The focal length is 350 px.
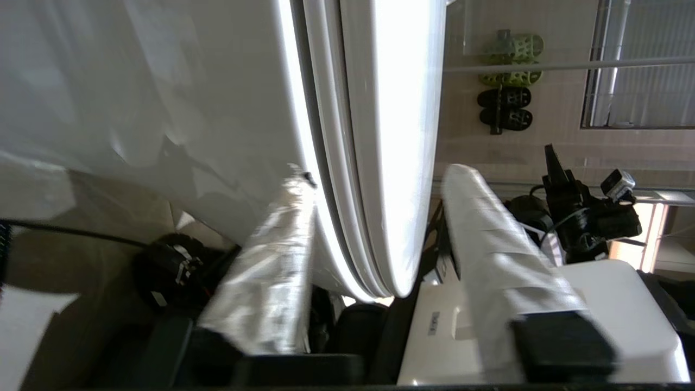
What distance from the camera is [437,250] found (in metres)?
0.593

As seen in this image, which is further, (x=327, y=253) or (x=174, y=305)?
(x=174, y=305)

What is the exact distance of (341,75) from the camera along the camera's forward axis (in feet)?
0.558

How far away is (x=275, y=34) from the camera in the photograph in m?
0.161

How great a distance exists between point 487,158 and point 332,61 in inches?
70.89

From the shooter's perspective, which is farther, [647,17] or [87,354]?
[647,17]

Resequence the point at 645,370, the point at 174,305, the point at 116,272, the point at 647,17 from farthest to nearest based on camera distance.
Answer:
the point at 647,17 > the point at 116,272 > the point at 174,305 > the point at 645,370

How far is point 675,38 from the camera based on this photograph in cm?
151.7

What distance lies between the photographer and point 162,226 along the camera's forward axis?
60.3 cm

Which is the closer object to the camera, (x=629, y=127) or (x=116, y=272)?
(x=116, y=272)

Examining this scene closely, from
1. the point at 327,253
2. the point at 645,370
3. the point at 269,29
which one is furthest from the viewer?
the point at 645,370

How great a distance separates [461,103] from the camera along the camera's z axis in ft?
5.959

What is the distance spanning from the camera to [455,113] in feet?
6.006

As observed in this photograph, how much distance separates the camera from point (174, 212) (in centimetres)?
62.3

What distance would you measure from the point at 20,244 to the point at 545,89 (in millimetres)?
1967

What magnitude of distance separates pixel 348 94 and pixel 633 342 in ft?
1.093

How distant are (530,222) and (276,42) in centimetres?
63.2

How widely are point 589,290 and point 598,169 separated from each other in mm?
1623

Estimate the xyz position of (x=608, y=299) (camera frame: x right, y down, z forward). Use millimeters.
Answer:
(267, 100, 355)

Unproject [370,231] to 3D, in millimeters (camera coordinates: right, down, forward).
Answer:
(15, 19, 227)

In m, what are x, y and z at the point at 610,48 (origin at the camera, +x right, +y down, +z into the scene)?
(1.194, -0.696, 1.576)

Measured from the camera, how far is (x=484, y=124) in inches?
70.71

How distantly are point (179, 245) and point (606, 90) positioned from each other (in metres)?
1.940
